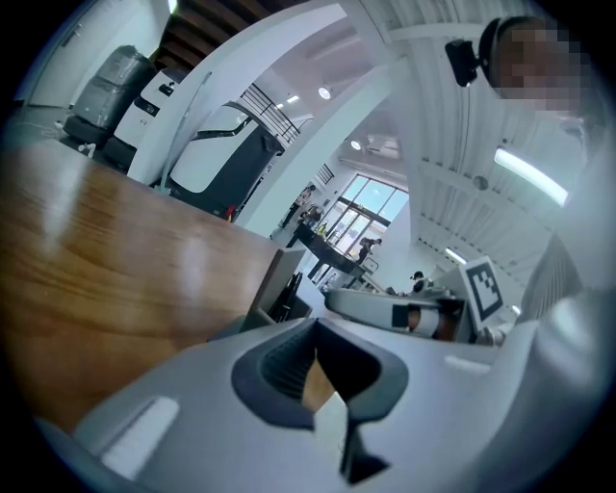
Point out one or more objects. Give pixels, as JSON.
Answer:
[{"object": "holder", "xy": [278, 282]}]

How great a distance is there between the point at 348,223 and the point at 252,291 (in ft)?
15.225

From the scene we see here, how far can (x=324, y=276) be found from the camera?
1703mm

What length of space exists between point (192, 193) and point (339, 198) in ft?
15.550

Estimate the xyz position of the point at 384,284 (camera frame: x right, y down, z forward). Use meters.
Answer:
(2.122, 1.083, 3.806)

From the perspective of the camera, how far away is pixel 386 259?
394.2cm

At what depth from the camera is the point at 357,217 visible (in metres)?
4.537

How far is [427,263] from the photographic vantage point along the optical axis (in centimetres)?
336.6

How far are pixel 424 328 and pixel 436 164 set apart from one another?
2.723 metres

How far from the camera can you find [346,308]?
122 mm

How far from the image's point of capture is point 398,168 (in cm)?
361.0

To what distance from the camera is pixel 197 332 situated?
0.143 m

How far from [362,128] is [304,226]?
4.268 meters

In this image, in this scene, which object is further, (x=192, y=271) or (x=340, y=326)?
(x=192, y=271)

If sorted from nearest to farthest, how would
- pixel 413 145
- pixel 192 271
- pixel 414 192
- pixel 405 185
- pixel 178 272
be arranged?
pixel 178 272 < pixel 192 271 < pixel 413 145 < pixel 414 192 < pixel 405 185

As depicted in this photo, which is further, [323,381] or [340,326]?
[323,381]

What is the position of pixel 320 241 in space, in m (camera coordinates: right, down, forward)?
(0.083, -0.044, 1.191)

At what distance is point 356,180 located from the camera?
4852 millimetres
